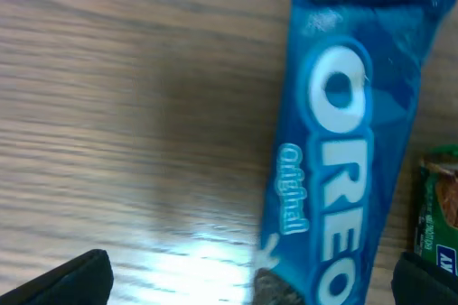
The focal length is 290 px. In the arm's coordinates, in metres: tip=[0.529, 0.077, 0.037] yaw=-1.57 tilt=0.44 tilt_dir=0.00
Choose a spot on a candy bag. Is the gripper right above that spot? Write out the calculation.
Candy bag: at (360, 41)
Spot straight below the gripper: (247, 232)
Gap right in the image ≈ 0.038 m
Gap up in the image ≈ 0.076 m
Image right, in the arm's axes = (cos(yaw), sin(yaw)) = (cos(-1.57), sin(-1.57)) = (0.001, -1.000)
Image up, in the arm's axes = (-sin(yaw), cos(yaw)) = (1.000, 0.001)
Move = gap right * image right + gap up * image up = 0.038 * (0.001, -1.000) + 0.076 * (1.000, 0.001) = (0.076, -0.038) m
New position = tip + move = (0.529, 0.077) + (0.076, -0.038) = (0.605, 0.039) m
Length of the move = sqrt(0.076^2 + (-0.038)^2) = 0.085 m
Lined up (within 0.02 m)? 0.085 >= 0.02, so no
